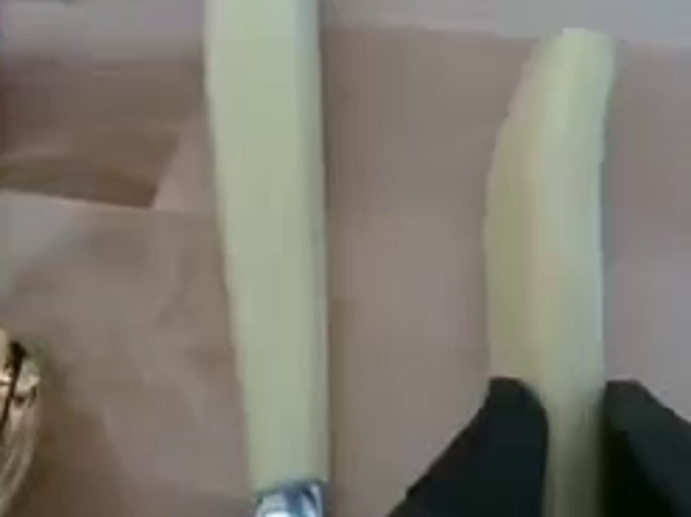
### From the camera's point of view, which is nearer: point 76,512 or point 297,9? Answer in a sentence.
Checking point 76,512 against point 297,9, the one with less depth is point 76,512.

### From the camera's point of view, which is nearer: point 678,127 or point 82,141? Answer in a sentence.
Checking point 678,127 against point 82,141, the one with less depth is point 678,127.

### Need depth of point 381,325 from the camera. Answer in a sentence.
In this image, the depth of point 381,325 is roughly 12.4 centimetres.

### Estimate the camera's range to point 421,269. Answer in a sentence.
The camera sees point 421,269 at a depth of 12.6 centimetres.

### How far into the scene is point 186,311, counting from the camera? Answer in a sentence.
In this image, the depth of point 186,311 is roughly 13.2 centimetres.

